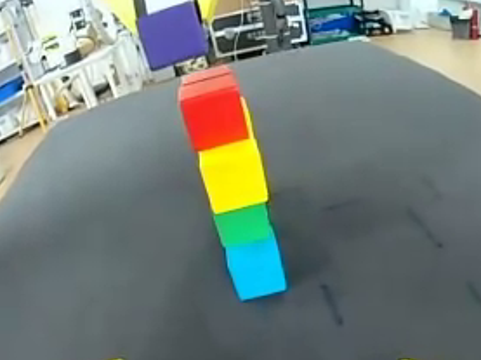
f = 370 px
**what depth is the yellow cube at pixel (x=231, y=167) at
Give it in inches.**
7.0 in

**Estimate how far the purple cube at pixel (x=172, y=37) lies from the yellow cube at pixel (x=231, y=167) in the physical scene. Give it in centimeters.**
7.6 cm

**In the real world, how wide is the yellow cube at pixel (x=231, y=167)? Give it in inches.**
1.2 in

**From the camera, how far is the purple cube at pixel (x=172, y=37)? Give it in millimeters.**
162 mm

